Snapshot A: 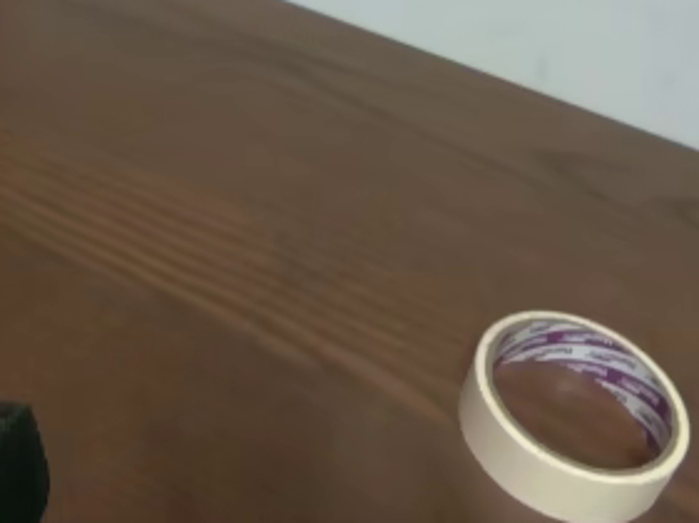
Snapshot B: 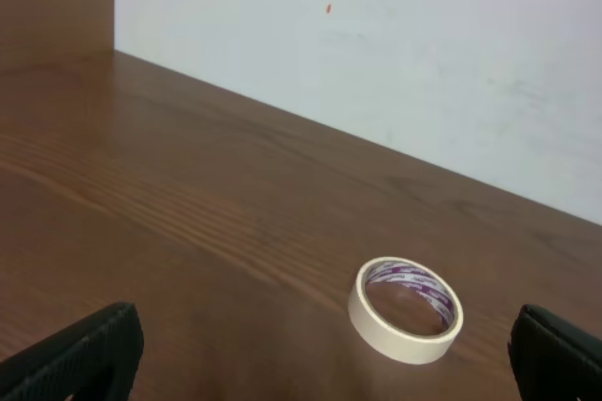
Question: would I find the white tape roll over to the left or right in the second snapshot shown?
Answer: right

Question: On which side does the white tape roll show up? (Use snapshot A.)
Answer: right

